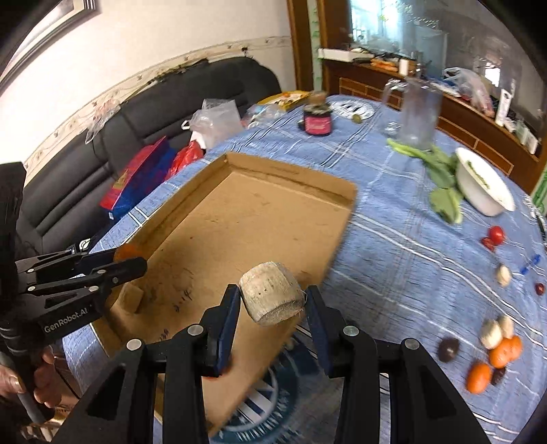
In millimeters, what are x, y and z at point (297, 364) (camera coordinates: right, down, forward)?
(24, 112, 157)

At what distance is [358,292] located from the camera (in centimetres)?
19.0

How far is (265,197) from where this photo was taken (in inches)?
10.98

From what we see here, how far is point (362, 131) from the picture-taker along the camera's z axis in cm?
37.6

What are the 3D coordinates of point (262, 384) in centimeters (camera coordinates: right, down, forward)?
(-0.7, 12.9, 14.8)

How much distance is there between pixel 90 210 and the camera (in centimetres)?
75.0

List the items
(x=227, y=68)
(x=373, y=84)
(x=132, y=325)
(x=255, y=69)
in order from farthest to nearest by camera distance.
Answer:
(x=255, y=69) → (x=227, y=68) → (x=373, y=84) → (x=132, y=325)

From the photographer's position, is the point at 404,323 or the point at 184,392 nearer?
the point at 184,392

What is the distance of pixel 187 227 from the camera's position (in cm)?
26.4

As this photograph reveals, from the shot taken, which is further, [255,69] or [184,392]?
[255,69]

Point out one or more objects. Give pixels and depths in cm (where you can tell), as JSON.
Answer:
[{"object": "small pale cube", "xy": [132, 299], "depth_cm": 19.0}, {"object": "glass jug", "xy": [417, 118]}, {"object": "dark jar", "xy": [317, 121], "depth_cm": 34.8}, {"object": "white bowl", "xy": [484, 186]}, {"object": "blue checked cloth", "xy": [393, 246], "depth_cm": 21.4}]

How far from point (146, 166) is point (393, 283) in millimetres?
751

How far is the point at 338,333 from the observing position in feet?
0.236

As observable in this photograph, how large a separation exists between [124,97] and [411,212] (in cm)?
131.8

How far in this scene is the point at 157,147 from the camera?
2.022ft

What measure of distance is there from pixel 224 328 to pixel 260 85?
131.4 cm

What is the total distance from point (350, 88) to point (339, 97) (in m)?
0.564

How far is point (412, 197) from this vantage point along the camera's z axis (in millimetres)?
248
